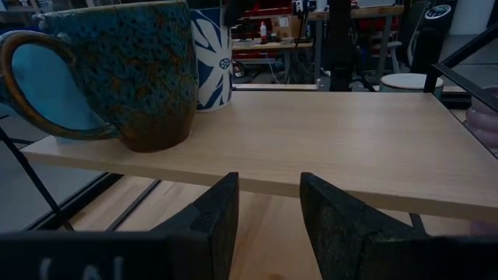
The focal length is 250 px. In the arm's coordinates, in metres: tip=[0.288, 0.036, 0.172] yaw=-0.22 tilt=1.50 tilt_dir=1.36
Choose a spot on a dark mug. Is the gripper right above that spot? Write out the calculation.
Dark mug: pixel (123, 43)
Spot straight below the gripper: (275, 250)
Error right in the picture ≈ -0.090 m
Error up in the picture ≈ 0.082 m
Picture right, in the arm's axes = (cos(yaw), sin(yaw)) = (cos(-0.22), sin(-0.22)) = (0.976, -0.218)
Picture up, in the arm's axes = (-sin(yaw), cos(yaw)) = (0.218, 0.976)
Move = error right × picture right + error up × picture up = -0.090 × (0.976, -0.218) + 0.082 × (0.218, 0.976) = (-0.070, 0.100) m
New position = tip + move = (0.288, 0.036) + (-0.070, 0.100) = (0.218, 0.136) m
Length of the move = √((-0.070)² + 0.100²) = 0.122 m
Lined up (within 0.02 m)? 0.122 ≥ 0.02, so no
